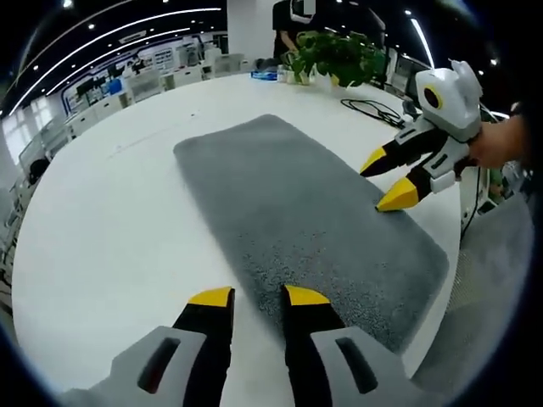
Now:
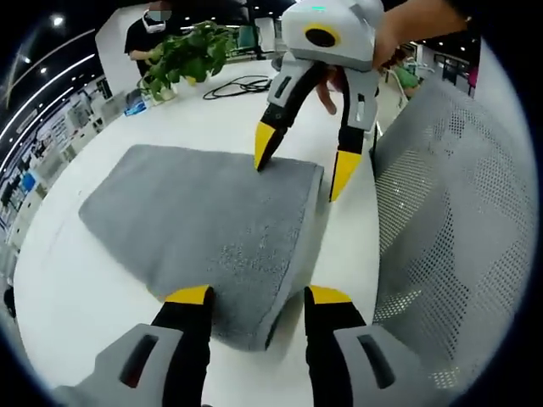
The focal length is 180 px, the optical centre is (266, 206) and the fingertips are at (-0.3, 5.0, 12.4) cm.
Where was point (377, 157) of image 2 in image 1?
[464, 238]
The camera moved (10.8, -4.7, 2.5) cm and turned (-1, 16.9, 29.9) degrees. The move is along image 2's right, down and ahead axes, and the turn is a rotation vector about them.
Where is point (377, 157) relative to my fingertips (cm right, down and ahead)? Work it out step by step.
Match in image 1: (464, 238)
Lens distortion: too large to triangulate
Depth: about 22.1 cm
Right of the camera: about 16.3 cm
Down from the camera: about -7.2 cm
Offset = (right, down, depth) - fingertips = (16.3, -7.2, 22.1) - (-0.3, 5.0, 12.4) = (16.6, -12.2, 9.7) cm
Between the fingers? no
